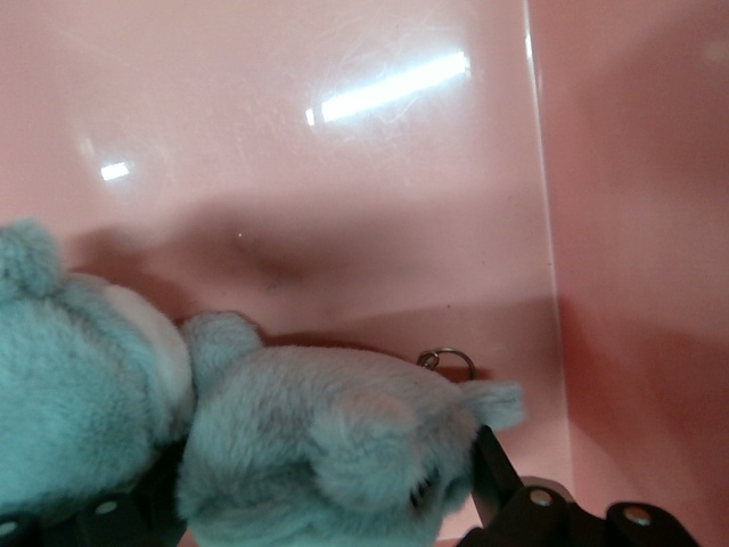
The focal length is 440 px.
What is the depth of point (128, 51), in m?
0.147
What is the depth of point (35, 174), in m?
0.159
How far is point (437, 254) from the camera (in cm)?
16.1
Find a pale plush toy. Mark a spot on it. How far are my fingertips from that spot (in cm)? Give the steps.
Where the fingertips would meet: pixel (338, 435), depth ≈ 16.4 cm
Pale plush toy: pixel (320, 447), depth ≈ 11.4 cm
Ahead = object depth - fingertip depth = 11.4 - 16.4 = -5.0 cm
Right of the fingertips ≈ -0.1 cm
Down from the fingertips ≈ -1.5 cm
Total distance = √(ahead² + right² + down²) = √((-5.0)² + (-0.1)² + (-1.5)²) = 5.2 cm
